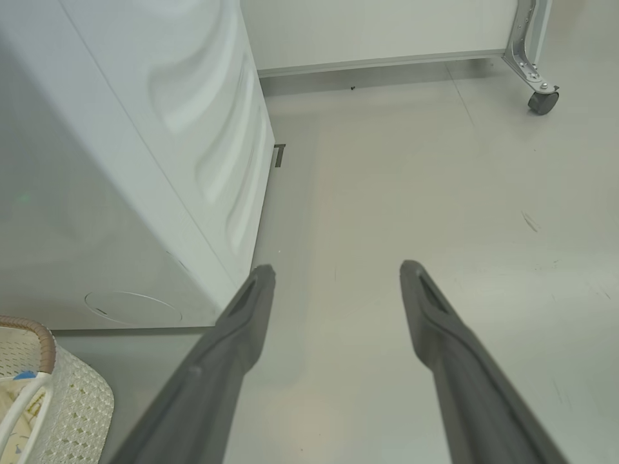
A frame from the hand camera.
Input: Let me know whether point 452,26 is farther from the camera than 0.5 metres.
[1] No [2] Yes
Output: 2
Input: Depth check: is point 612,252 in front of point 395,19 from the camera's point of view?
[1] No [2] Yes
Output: 2
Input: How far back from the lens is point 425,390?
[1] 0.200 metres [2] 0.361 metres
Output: 2
